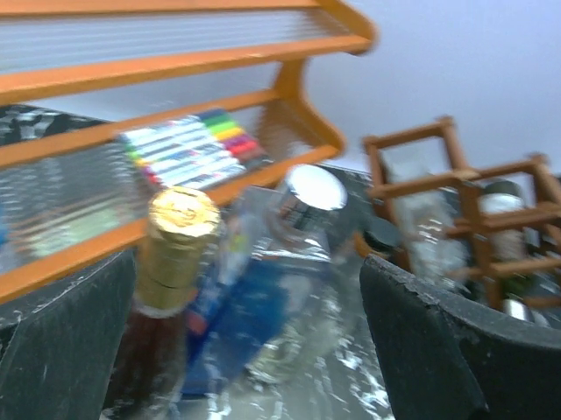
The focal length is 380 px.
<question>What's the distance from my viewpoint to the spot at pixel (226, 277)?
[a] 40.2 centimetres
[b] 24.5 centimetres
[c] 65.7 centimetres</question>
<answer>[b] 24.5 centimetres</answer>
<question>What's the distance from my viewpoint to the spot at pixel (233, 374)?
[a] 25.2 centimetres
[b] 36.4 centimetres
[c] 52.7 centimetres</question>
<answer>[b] 36.4 centimetres</answer>
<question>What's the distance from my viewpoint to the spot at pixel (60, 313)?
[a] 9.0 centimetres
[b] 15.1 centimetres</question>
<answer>[a] 9.0 centimetres</answer>
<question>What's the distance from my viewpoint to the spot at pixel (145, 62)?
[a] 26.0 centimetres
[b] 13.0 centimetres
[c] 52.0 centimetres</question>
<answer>[a] 26.0 centimetres</answer>
